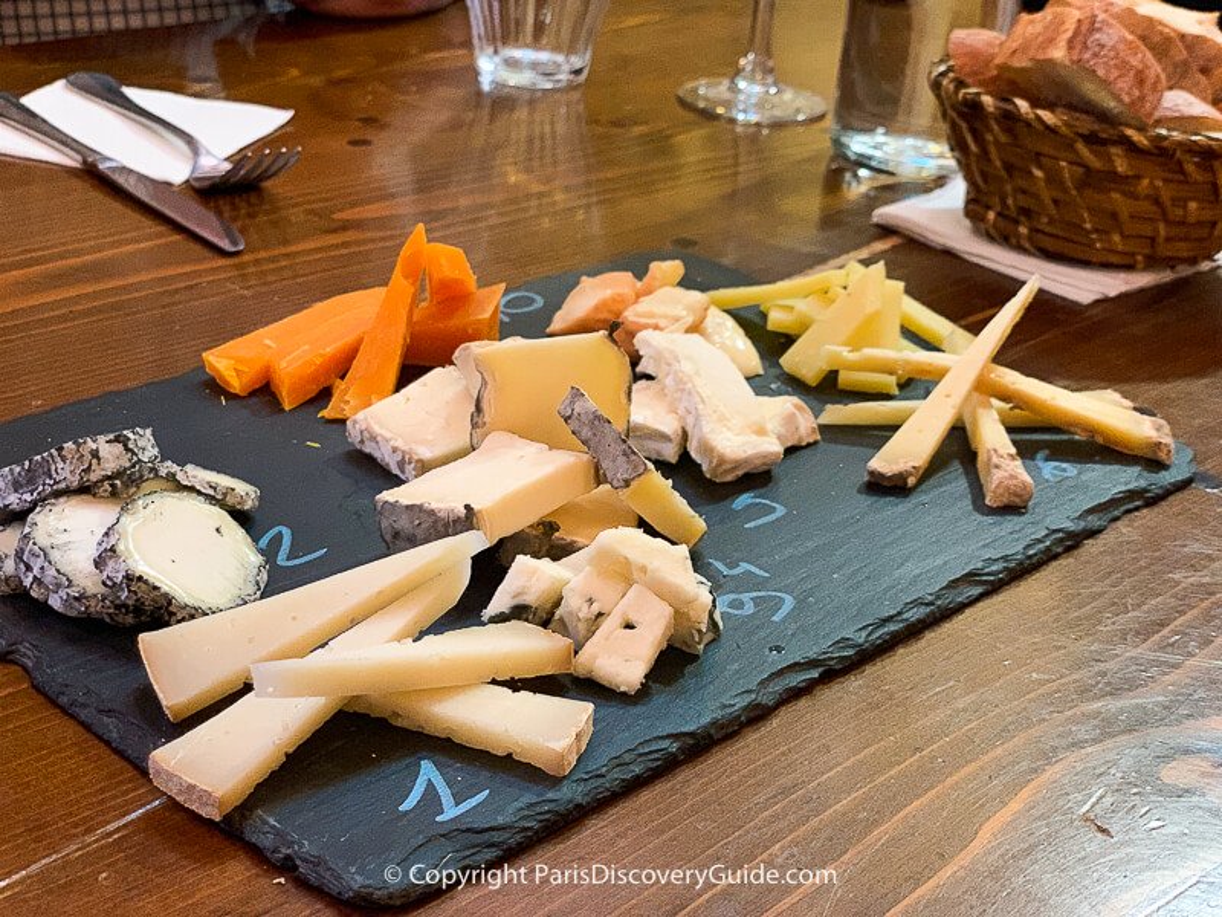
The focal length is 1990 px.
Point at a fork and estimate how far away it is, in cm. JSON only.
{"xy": [202, 156], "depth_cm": 93.6}
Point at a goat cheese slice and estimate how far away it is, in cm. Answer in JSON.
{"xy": [179, 557], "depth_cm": 61.0}
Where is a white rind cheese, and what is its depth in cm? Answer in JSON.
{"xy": [283, 624], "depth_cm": 58.6}
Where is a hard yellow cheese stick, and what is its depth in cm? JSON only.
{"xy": [1028, 399], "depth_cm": 73.8}
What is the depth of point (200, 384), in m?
0.738
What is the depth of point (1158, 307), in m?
0.885
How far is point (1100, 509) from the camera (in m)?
0.707
